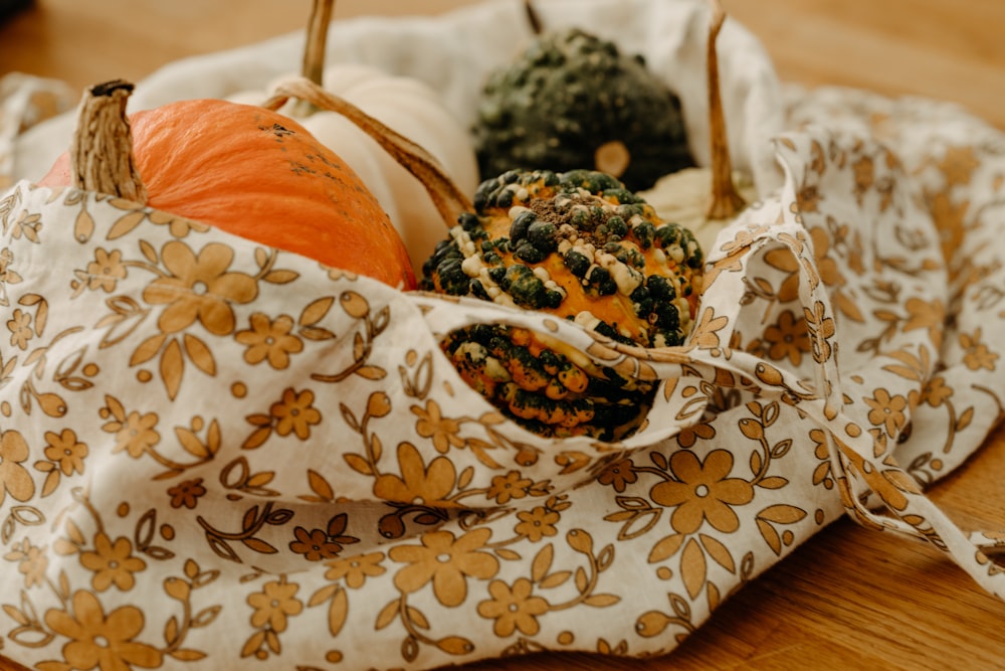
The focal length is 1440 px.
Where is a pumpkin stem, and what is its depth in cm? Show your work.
Position in the image: (386, 140)
Endpoints: (283, 79), (472, 206)
Apparent size = √((472 − 283)² + (206 − 79)²) = 228 px
Real size ≈ 8.4 cm
Distance = focal length × real size / apparent size = 1440 × 8.4 / 228 = 53.1 cm
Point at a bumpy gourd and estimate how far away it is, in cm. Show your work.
Position in the image: (566, 281)
Endpoints: (552, 172), (582, 434)
Apparent size = √((582 − 552)² + (434 − 172)²) = 264 px
Real size ≈ 8.8 cm
Distance = focal length × real size / apparent size = 1440 × 8.8 / 264 = 48.0 cm
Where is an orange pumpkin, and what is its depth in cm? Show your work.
Position in the image: (259, 186)
Endpoints: (96, 87), (407, 253)
Apparent size = √((407 − 96)² + (253 − 87)²) = 353 px
Real size ≈ 11.5 cm
Distance = focal length × real size / apparent size = 1440 × 11.5 / 353 = 46.9 cm
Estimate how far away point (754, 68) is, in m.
0.64
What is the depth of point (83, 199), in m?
0.44
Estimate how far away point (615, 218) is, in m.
0.49
